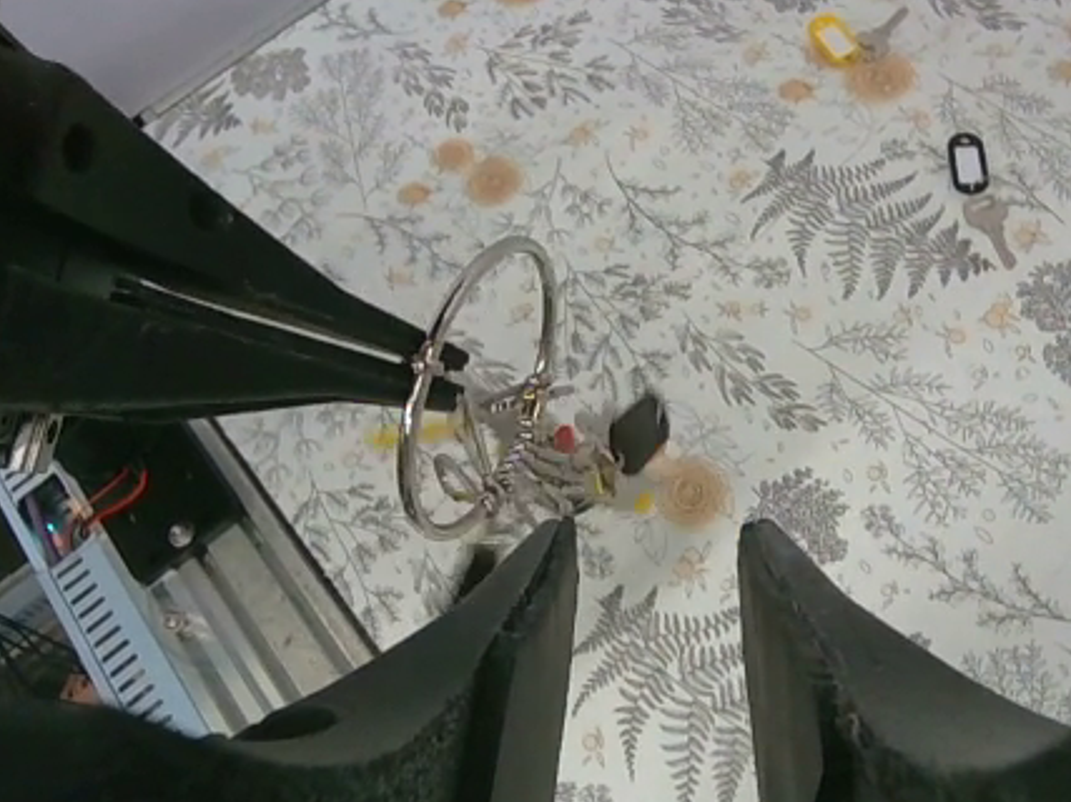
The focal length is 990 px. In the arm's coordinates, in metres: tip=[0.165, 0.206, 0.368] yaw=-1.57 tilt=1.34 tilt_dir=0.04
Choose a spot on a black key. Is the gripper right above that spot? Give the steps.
Black key: at (640, 429)
Where the gripper would land: (781, 787)
Offset right in the image ≈ -0.068 m
Offset up in the image ≈ 0.187 m
Image right, in the arm's axes = (cos(yaw), sin(yaw)) = (cos(-1.57), sin(-1.57)) = (0.001, -1.000)
Image up, in the arm's axes = (-sin(yaw), cos(yaw)) = (1.000, 0.001)
Move = offset right × image right + offset up × image up = -0.068 × (0.001, -1.000) + 0.187 × (1.000, 0.001) = (0.187, 0.068) m
New position = tip + move = (0.165, 0.206) + (0.187, 0.068) = (0.352, 0.274) m
Length of the move = √(0.187² + 0.068²) = 0.199 m
Lined up (within 0.02 m)? 0.199 ≥ 0.02, so no
